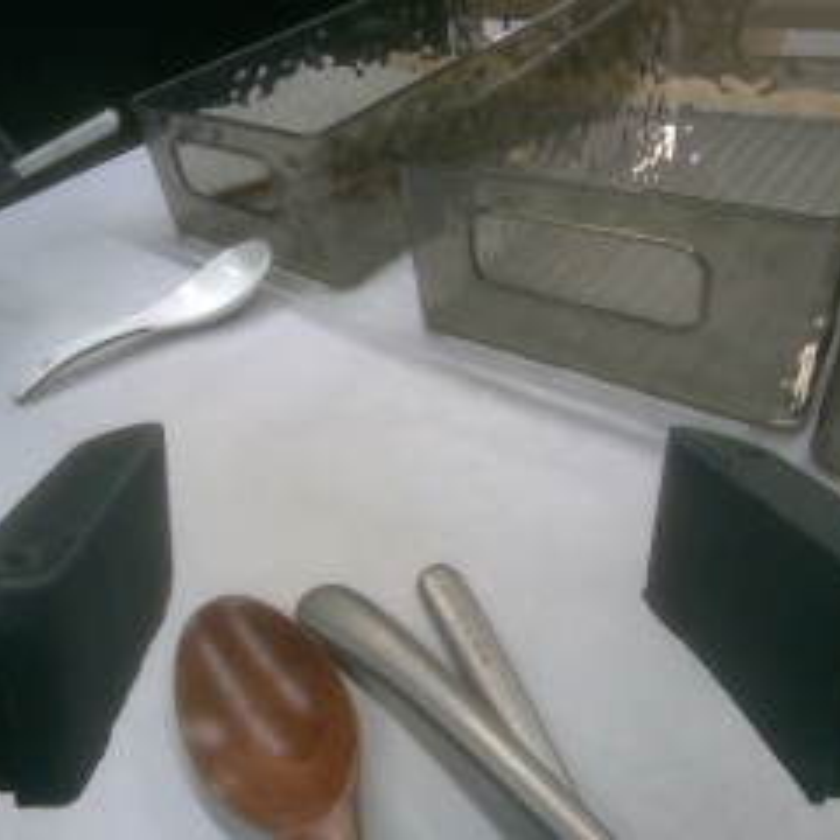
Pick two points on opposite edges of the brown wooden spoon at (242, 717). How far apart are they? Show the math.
Actual size ≈ 4.4 cm
Opposite edges: (176, 717), (355, 717)
Size in the image = 355 − 176 = 179 px
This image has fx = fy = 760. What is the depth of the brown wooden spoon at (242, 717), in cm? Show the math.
Depth = focal length × actual size ÷ size in the image = 760 × 4.4 ÷ 179 = 18.7 cm
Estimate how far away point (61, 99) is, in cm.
109.2
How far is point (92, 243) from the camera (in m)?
0.458
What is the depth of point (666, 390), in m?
0.259
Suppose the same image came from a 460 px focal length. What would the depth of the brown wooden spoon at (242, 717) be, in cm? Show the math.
Depth = focal length × actual size ÷ size in the image = 460 × 4.4 ÷ 179 = 11.3 cm
